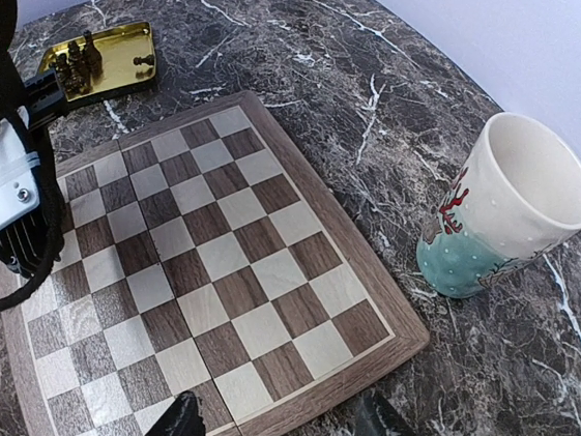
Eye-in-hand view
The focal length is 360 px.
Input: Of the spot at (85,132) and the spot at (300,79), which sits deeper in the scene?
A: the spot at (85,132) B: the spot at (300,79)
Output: B
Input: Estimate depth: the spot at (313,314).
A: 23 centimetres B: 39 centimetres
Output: A
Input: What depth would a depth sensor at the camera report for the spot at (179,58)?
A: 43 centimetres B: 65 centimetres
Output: A
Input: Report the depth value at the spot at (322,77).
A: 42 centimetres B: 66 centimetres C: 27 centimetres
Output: A
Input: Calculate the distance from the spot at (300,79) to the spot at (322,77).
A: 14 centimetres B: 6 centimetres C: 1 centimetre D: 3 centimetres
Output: D
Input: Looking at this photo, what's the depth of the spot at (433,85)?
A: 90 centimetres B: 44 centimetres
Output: B
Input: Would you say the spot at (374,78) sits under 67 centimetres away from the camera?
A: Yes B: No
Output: A
